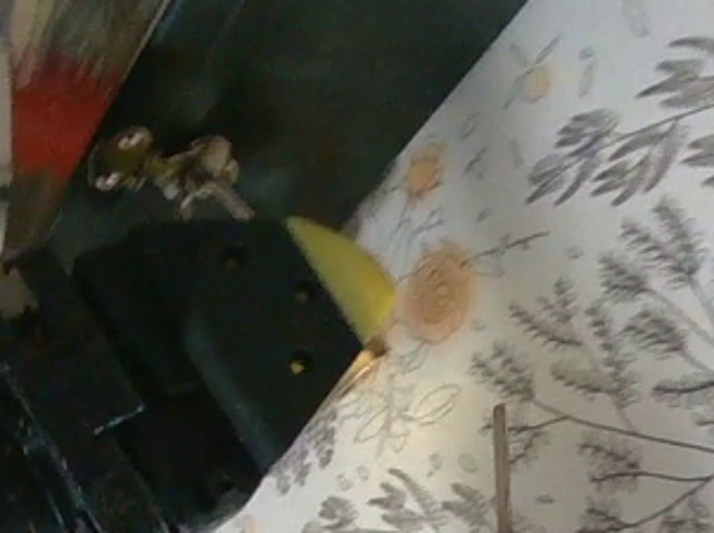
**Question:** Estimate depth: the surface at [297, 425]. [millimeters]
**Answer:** I'd say 201 mm.

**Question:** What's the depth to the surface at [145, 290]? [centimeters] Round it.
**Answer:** 21 cm or so.

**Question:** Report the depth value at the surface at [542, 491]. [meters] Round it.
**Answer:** Maybe 0.22 m.

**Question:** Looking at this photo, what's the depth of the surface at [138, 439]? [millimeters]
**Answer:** Depth: 193 mm.

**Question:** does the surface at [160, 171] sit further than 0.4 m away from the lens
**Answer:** No.

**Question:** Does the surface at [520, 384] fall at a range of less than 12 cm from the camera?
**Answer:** No.

